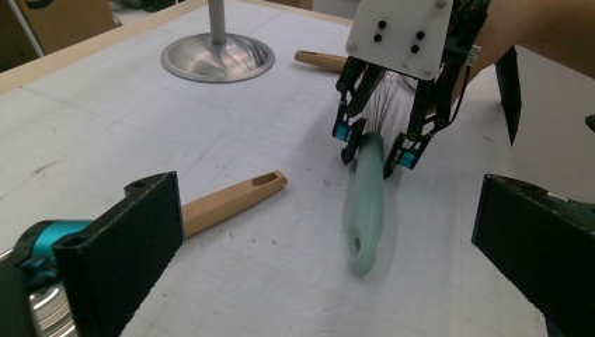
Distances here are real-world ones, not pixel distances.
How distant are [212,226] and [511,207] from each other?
19.0cm

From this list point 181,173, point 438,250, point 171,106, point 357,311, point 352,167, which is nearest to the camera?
point 357,311

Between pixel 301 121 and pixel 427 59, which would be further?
pixel 301 121

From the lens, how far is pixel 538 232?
0.061 metres

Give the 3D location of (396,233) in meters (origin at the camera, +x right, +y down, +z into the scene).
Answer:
(0.075, 0.049, 0.231)

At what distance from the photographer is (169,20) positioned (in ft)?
1.597

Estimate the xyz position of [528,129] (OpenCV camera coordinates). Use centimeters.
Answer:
(115.6, -19.4, 151.5)

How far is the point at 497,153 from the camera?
1.036ft

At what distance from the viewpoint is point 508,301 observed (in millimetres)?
200

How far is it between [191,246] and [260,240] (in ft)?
0.153

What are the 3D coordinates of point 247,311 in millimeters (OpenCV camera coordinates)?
(-30, 85, 181)

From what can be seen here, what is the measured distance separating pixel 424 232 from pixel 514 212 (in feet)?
0.586

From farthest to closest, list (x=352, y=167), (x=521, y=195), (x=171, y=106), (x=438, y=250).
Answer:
(x=171, y=106)
(x=352, y=167)
(x=438, y=250)
(x=521, y=195)

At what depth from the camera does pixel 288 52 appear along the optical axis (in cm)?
44.2

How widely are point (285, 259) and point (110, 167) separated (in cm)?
16.6

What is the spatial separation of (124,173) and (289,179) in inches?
5.37

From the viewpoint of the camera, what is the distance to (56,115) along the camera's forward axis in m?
0.293

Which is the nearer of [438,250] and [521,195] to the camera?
[521,195]

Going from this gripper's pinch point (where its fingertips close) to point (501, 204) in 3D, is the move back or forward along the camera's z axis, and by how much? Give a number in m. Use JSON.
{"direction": "back", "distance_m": 0.042}

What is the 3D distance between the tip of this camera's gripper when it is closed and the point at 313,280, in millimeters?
107

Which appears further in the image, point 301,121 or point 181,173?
point 301,121

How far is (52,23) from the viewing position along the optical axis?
4.178 feet

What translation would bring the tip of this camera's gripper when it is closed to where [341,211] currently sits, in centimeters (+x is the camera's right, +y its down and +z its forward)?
(2.5, 2.6, 12.8)

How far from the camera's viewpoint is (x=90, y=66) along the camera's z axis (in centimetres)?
36.5

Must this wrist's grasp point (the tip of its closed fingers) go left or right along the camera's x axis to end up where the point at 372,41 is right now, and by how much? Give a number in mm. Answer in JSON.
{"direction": "right", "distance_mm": 39}

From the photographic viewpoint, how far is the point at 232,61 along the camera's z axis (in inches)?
15.49

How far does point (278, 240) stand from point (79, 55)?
0.365m
